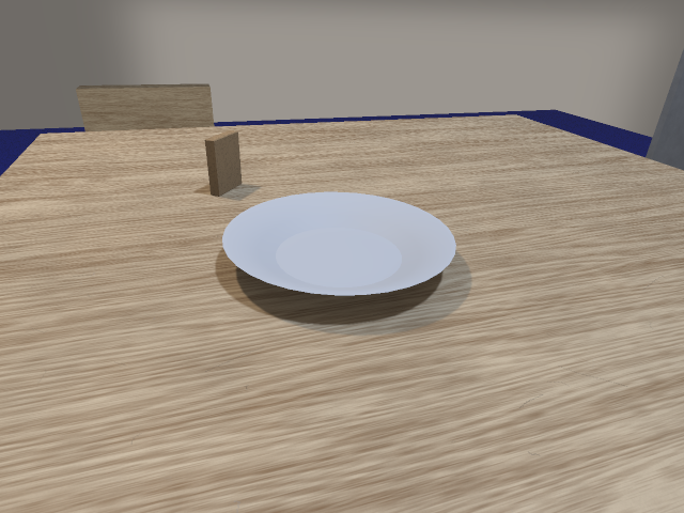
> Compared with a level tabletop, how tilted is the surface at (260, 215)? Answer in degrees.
approximately 29 deg
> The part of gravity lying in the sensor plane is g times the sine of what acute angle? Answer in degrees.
approximately 62 deg
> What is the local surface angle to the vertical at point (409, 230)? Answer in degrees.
approximately 61 deg
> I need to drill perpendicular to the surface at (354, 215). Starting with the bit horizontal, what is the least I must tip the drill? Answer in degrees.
approximately 62 deg
